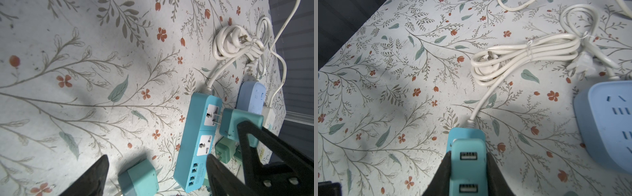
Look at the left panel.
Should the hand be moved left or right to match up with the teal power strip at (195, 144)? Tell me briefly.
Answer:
Compared with the jaws, the teal power strip at (195, 144) is off to the right.
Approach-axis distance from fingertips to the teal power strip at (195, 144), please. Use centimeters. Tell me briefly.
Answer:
The axial distance from the jaws to the teal power strip at (195, 144) is 6.9 centimeters.
